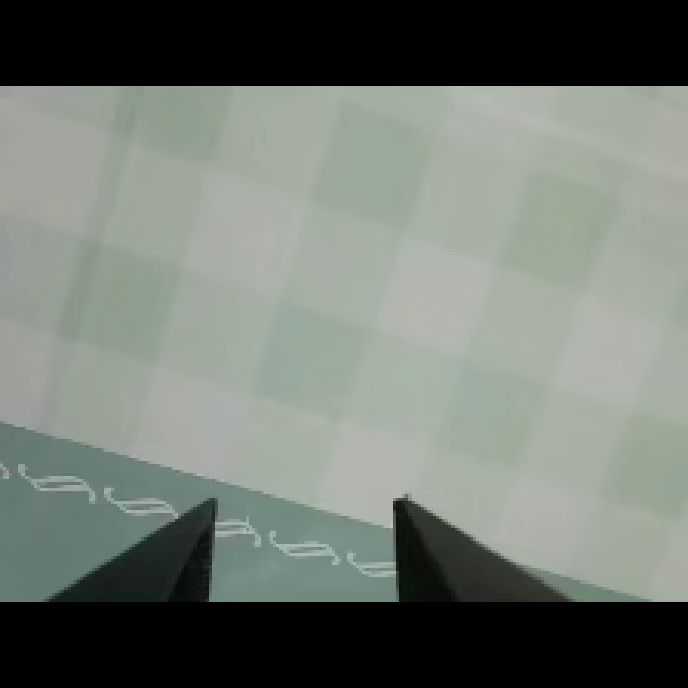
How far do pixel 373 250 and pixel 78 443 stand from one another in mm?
141

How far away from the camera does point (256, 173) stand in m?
0.27

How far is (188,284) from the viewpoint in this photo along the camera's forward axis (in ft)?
0.91

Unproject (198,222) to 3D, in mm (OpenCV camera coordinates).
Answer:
(-39, -62, 272)

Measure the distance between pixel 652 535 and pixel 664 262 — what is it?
4.71 inches

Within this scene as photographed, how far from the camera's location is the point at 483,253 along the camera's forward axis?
0.28 metres

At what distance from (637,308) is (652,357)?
2.2 cm

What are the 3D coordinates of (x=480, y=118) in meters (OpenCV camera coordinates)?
(0.071, -0.103, 0.275)

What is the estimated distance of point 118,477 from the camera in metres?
0.29

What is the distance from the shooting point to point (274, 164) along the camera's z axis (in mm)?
270

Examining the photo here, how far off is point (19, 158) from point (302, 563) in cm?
19.6

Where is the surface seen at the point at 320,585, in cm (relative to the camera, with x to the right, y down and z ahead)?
(1.0, 8.7, 30.3)

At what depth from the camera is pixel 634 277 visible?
29.2cm

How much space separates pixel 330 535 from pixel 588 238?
0.533ft

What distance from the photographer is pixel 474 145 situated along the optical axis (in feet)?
0.91

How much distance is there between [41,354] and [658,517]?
271 mm

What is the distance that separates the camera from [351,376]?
11.36 inches

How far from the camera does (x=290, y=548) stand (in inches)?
11.76
